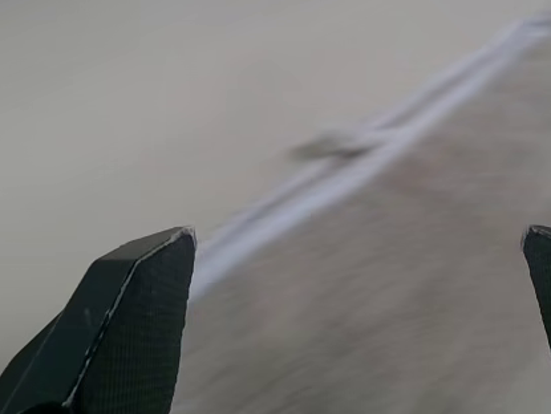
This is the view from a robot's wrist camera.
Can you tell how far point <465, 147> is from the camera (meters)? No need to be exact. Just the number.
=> 0.22
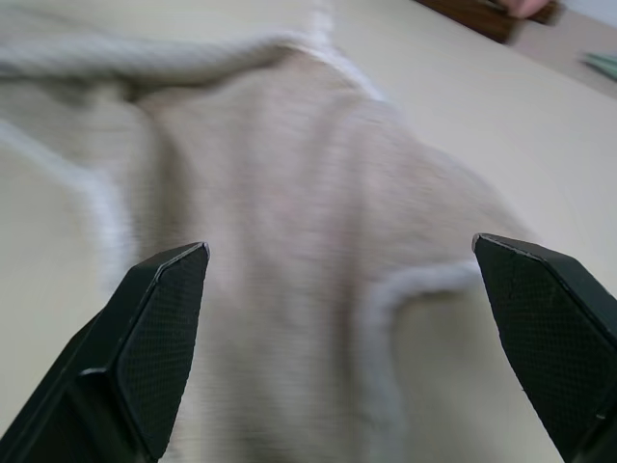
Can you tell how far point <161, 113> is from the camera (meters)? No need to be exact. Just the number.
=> 0.21
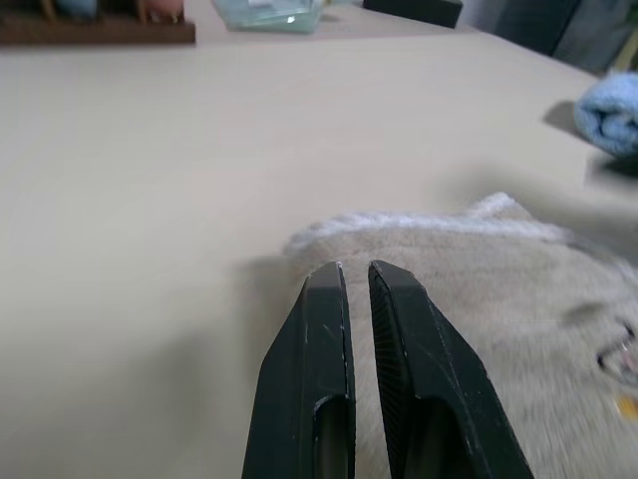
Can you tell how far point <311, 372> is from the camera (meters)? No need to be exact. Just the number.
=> 0.06
